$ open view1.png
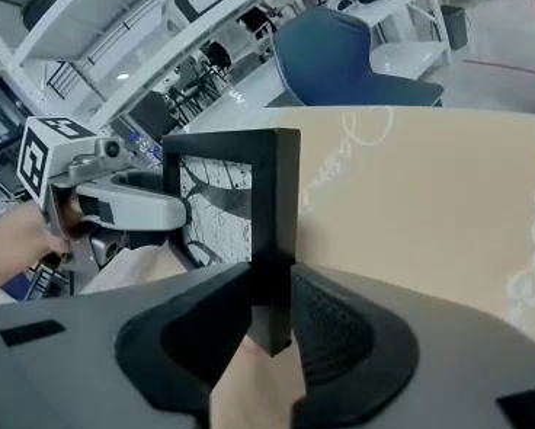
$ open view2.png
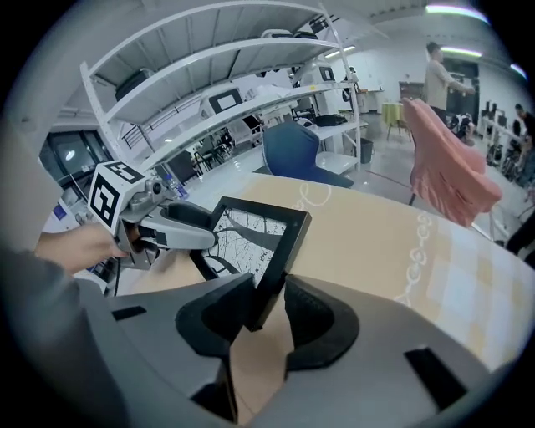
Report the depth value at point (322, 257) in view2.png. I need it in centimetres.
12.6 centimeters

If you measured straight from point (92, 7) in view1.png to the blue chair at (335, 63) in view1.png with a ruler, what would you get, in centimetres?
110.8 centimeters

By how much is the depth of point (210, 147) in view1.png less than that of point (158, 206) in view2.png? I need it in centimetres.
2.8 centimeters

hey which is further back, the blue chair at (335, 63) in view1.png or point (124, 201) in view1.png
The blue chair at (335, 63) in view1.png

